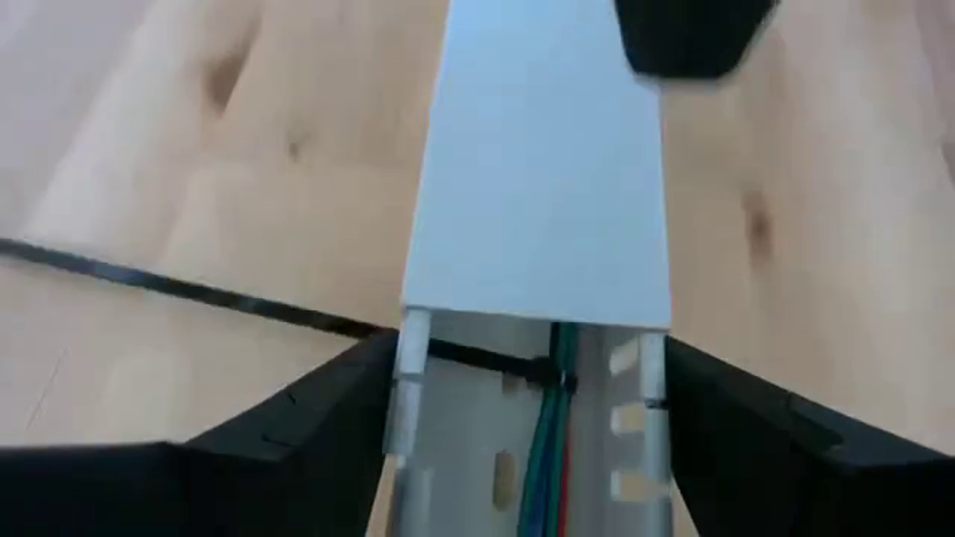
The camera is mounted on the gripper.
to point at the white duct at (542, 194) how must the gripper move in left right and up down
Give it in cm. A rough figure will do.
0 cm right, 4 cm up
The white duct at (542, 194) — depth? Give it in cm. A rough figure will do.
Approx. 10 cm
